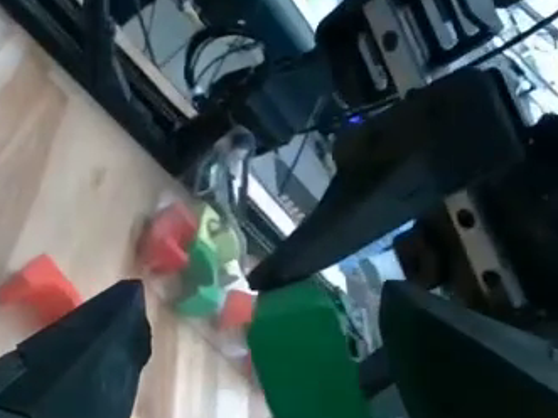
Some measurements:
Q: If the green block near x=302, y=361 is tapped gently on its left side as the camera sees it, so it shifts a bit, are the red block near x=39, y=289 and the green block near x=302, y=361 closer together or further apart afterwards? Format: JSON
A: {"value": "further apart"}
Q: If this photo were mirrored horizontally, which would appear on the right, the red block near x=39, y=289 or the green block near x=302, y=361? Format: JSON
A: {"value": "the red block"}
